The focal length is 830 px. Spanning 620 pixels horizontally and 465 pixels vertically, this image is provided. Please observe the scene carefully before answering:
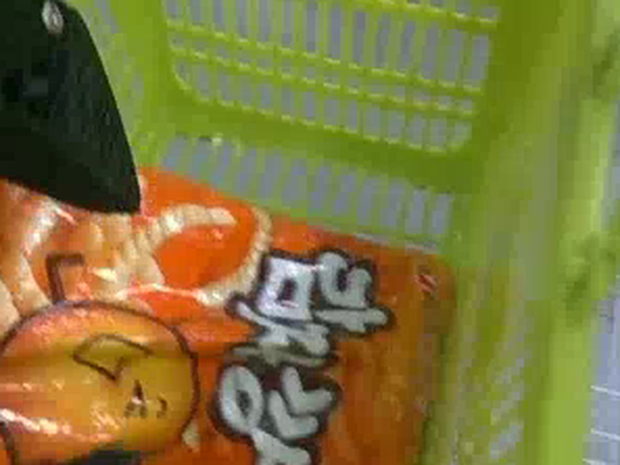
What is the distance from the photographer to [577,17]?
301 mm

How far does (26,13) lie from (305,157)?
34.6cm

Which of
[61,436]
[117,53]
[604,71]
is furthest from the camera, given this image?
[117,53]

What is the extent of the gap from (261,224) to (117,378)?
96 mm

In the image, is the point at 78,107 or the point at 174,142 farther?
the point at 174,142

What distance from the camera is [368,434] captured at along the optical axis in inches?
13.43

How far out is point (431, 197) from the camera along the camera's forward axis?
47.0 centimetres

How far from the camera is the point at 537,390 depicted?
20.5 centimetres

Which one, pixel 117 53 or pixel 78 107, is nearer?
pixel 78 107

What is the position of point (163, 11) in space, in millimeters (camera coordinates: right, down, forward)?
(-70, -108, 434)

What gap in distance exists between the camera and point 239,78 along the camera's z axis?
1.502 ft

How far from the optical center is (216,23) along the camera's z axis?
1.429 ft

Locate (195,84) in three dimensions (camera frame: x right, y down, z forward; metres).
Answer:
(-0.060, -0.079, 0.469)

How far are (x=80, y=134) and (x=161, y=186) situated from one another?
23.8 cm

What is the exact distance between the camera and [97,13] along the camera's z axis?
40.4cm

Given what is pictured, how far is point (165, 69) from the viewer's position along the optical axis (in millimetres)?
460

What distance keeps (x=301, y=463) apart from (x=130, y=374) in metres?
0.08

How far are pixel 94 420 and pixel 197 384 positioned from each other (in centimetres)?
4.1

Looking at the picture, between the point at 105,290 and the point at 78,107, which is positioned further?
the point at 105,290

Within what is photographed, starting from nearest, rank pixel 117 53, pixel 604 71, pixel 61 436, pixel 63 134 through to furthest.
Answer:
pixel 63 134 < pixel 604 71 < pixel 61 436 < pixel 117 53

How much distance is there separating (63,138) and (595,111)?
0.517 feet

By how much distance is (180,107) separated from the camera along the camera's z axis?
1.563 ft

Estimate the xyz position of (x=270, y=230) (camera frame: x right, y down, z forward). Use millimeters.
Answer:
(-17, 0, 384)
